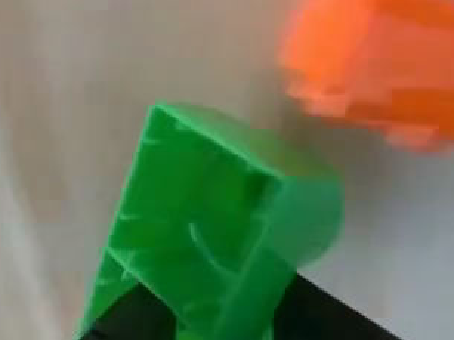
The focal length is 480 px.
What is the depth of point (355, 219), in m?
0.120
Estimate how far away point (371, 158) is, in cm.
11.3
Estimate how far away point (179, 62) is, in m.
0.106
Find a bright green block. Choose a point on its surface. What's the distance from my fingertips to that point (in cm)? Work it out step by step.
Where the fingertips would meet: pixel (227, 294), depth ≈ 11.0 cm
Bright green block: pixel (227, 219), depth ≈ 9.2 cm
Forward = object depth - fingertip depth = 9.2 - 11.0 = -1.8 cm
Right of the fingertips ≈ -0.2 cm
Down from the fingertips ≈ -1.7 cm
Straight-line distance = √(forward² + right² + down²) = √((-1.8)² + (-0.2)² + (-1.7)²) = 2.5 cm
